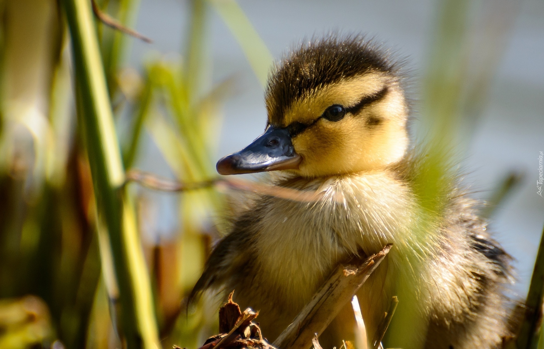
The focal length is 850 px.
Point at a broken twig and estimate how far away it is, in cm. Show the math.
Pixel: (222, 186)
Edges: (126, 178), (322, 195)
Size in pixels = √((322 − 126)² + (195 − 178)²) = 197 px
Actual size ≈ 4.8 cm
Distance from the camera = focal length × actual size ÷ size in pixels = 850 × 4.8 ÷ 197 = 20.7 cm
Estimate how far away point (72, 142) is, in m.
0.261
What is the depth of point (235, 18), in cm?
28.9
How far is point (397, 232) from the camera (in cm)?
20.4
